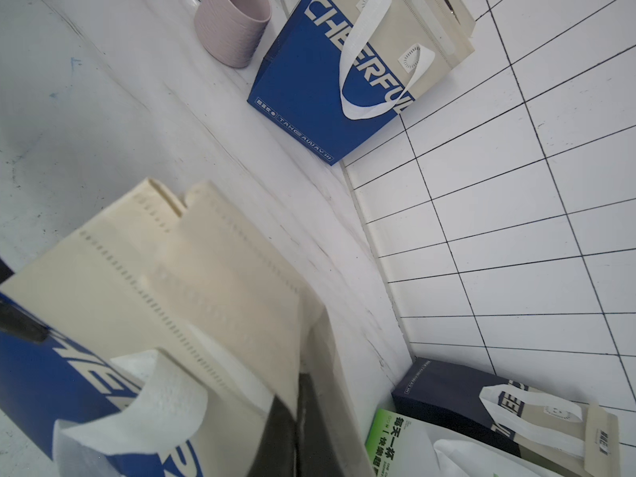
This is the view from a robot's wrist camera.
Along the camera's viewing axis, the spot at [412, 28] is 342 mm out.
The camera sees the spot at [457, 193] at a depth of 483 mm.
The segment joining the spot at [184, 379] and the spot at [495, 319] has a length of 544 mm.
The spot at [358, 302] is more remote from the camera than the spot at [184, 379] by 425 mm.
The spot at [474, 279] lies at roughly 500 mm from the camera.
